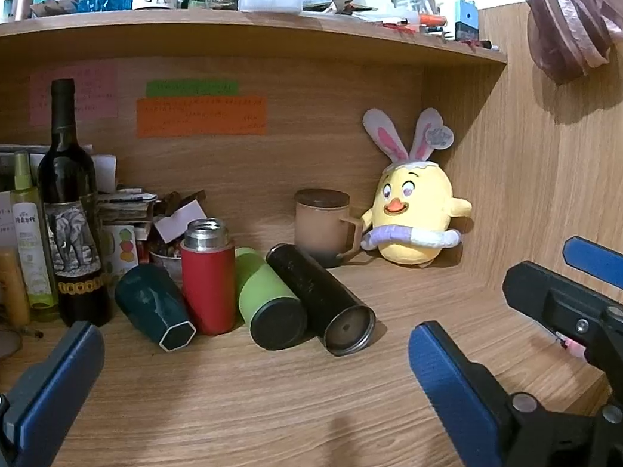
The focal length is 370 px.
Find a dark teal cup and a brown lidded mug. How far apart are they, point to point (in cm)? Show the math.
Dark teal cup: pixel (154, 305), depth: about 37.5 cm
Brown lidded mug: pixel (324, 225), depth: about 56.8 cm
Offset across the image: about 23.1 cm
Depth offset = 56.8 - 37.5 = 19.3 cm
Total distance = sqrt(offset across the image^2 + depth offset^2) = sqrt(23.1^2 + 19.3^2) = 30.1 cm
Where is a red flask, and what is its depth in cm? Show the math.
Pixel: (207, 282)
Edges: (182, 278), (234, 275)
Span in pixels = sqrt((234 - 182)^2 + (278 - 275)^2) = 52 px
Real span: about 5.8 cm
Depth = focal length * real span / span in pixels = 370 * 5.8 / 52 = 41.3 cm
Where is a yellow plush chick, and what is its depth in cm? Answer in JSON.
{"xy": [416, 216], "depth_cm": 54.3}
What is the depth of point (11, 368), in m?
0.313
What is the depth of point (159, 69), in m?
0.523
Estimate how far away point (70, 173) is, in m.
0.361
